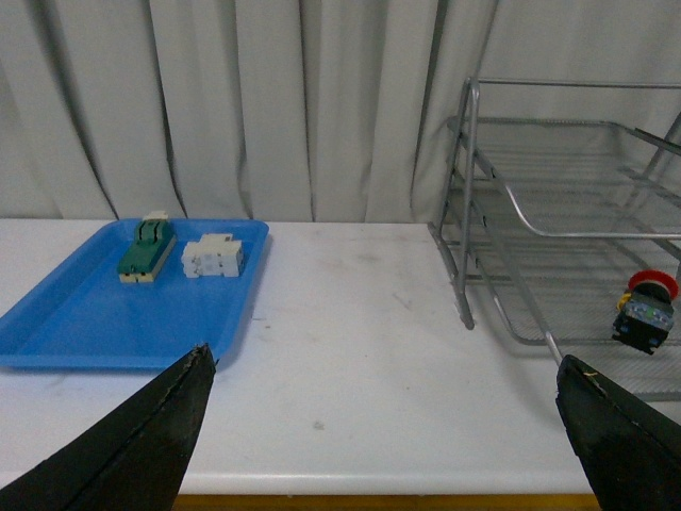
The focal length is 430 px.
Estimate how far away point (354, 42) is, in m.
0.57
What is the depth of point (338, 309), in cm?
54.1
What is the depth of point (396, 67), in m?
0.57
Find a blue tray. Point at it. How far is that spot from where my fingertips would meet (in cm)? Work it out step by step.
Where the fingertips would meet: pixel (377, 351), depth ~ 10.2 cm
Blue tray: pixel (83, 319), depth ~ 51.6 cm
Ahead = object depth - fingertip depth = 51.6 - 10.2 = 41.4 cm
Right of the fingertips ~ -32.3 cm
Down from the fingertips ~ 5.0 cm
Straight-line distance = sqrt(ahead**2 + right**2 + down**2) = sqrt(41.4**2 + (-32.3)**2 + 5.0**2) = 52.7 cm
